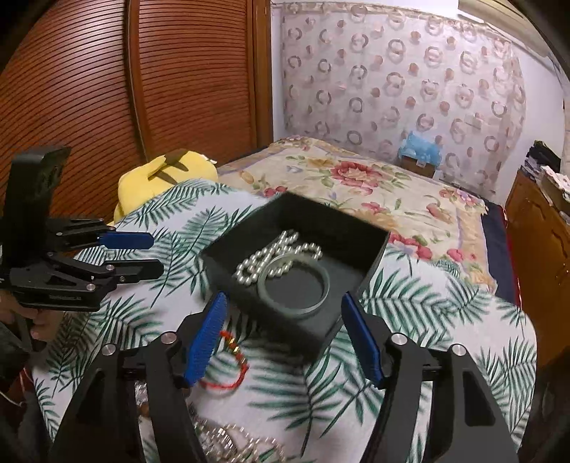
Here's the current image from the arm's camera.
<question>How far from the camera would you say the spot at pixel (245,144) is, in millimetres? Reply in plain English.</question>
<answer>In this image, the depth of the spot at pixel (245,144) is roughly 1231 mm.</answer>
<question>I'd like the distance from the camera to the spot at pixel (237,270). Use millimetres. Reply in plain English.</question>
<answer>The spot at pixel (237,270) has a depth from the camera of 227 mm.</answer>
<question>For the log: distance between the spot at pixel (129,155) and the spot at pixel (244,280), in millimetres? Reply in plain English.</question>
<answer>As the crow flies, the spot at pixel (129,155) to the spot at pixel (244,280) is 858 mm.</answer>
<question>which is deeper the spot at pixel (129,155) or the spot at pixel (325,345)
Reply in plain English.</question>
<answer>Given the spot at pixel (129,155) and the spot at pixel (325,345), the farther one from the lens is the spot at pixel (129,155).</answer>
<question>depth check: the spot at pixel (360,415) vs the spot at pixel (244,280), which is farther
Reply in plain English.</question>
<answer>In terms of distance to the camera, between the spot at pixel (360,415) and the spot at pixel (244,280) the larger belongs to the spot at pixel (244,280).</answer>
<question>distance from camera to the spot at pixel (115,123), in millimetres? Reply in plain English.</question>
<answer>From where the picture was taken, the spot at pixel (115,123) is about 570 mm away.</answer>
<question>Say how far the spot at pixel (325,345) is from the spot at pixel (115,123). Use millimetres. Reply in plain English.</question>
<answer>As the crow flies, the spot at pixel (325,345) to the spot at pixel (115,123) is 963 mm.</answer>
